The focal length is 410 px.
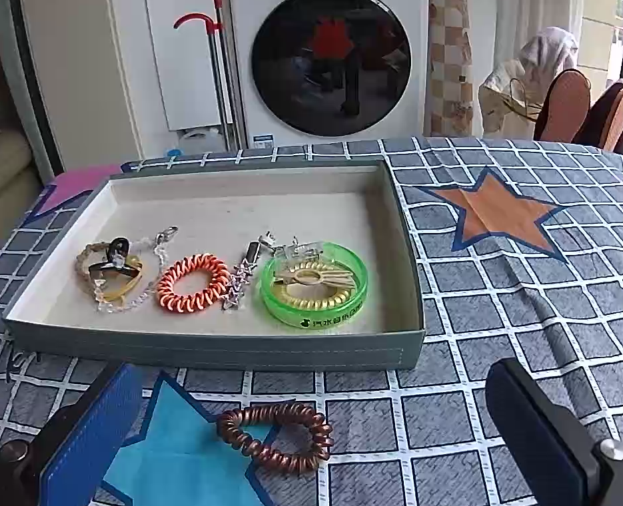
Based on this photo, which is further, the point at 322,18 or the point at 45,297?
the point at 322,18

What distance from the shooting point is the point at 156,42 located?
110.3 centimetres

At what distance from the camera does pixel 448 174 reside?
0.417 metres

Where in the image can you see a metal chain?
(243,274)

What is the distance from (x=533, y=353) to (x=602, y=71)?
55.87 inches

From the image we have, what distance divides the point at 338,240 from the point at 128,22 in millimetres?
964

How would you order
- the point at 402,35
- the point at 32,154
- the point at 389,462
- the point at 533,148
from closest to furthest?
the point at 389,462 < the point at 533,148 < the point at 32,154 < the point at 402,35

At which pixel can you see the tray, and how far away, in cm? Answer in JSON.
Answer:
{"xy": [216, 347], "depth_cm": 22.6}

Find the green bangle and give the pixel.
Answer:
(318,277)

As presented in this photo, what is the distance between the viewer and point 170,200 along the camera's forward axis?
1.322 feet

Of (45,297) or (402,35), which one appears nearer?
(45,297)

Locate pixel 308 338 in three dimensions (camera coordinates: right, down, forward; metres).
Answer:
(-0.001, 0.046, 0.216)

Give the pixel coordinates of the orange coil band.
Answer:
(192, 283)

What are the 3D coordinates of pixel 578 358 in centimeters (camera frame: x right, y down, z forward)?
(17.2, 6.9, 21.8)

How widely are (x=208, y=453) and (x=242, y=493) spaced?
0.101ft

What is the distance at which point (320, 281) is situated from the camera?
276mm

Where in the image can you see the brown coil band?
[276,437]

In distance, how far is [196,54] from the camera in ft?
3.756

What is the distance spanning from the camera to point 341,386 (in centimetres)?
23.0

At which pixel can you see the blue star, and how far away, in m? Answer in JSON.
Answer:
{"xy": [183, 484], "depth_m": 0.183}

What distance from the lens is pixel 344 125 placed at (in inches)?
50.72

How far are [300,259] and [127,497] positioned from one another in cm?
19.9

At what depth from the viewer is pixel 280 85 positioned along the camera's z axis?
1194 millimetres
